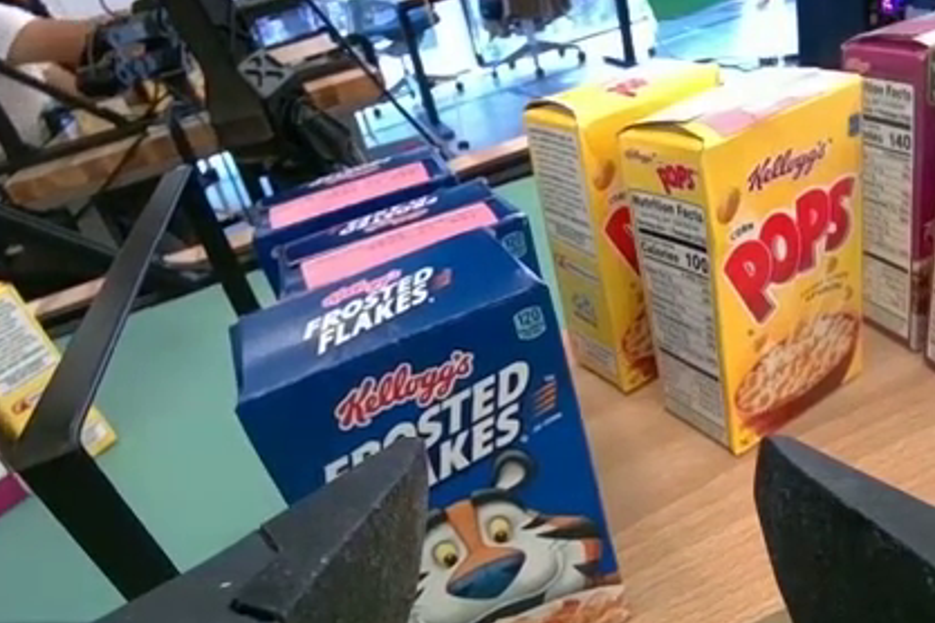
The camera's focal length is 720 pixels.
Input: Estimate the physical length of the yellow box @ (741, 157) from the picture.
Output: 13.0 centimetres.
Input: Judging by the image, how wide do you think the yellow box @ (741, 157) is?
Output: 8.0 centimetres.
